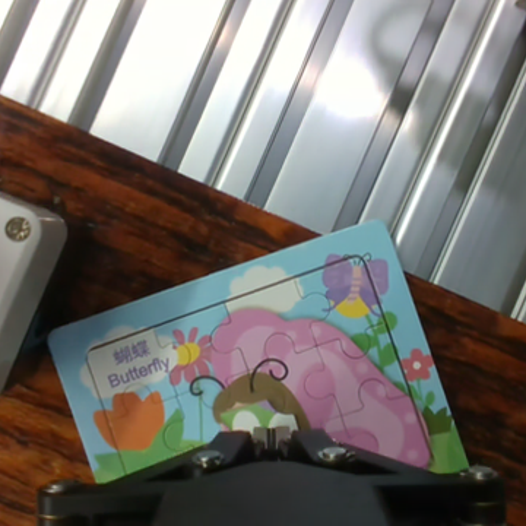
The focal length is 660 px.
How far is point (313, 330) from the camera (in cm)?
27.5
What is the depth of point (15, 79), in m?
0.276
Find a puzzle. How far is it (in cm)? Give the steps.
Location: (276, 344)
Edges: (87, 454), (426, 342)
Span in the image = sqrt((426 - 87)^2 + (454 - 342)^2) = 357 px
True span: about 14.7 cm
Depth = focal length * true span / span in the image = 660 * 14.7 / 357 = 27.2 cm
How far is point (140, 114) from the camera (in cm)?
27.8
